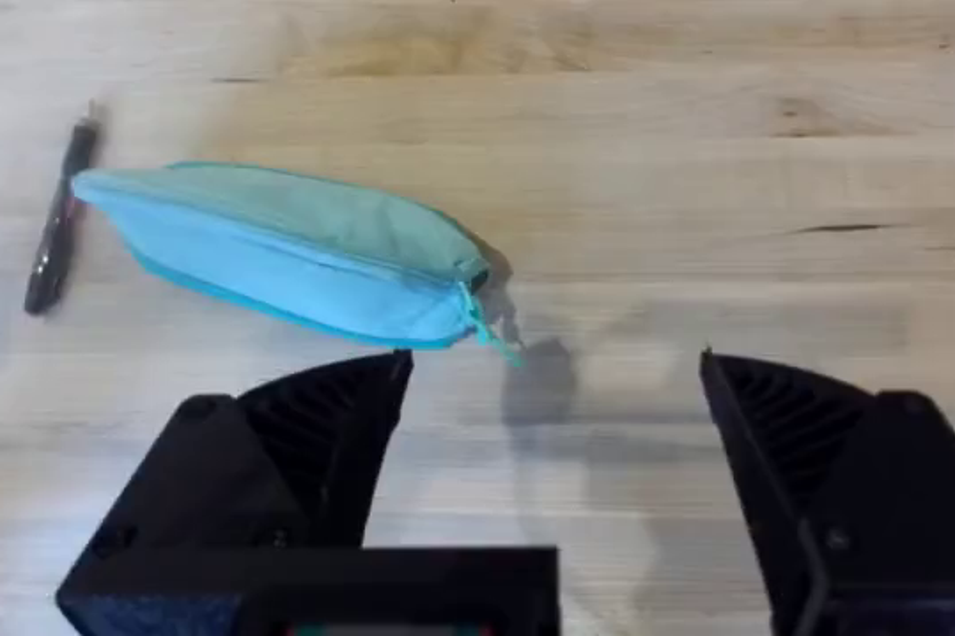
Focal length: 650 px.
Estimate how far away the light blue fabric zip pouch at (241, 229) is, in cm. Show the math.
Real span ≈ 21.6 cm
Endpoints: (73, 181), (472, 295)
Span in the image = √((472 − 73)² + (295 − 181)²) = 415 px
Distance from the camera = focal length × real span ÷ span in the image = 650 × 21.6 ÷ 415 = 33.8 cm
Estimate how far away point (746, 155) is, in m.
0.41
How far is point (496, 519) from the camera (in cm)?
40.4
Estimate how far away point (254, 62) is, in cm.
43.3
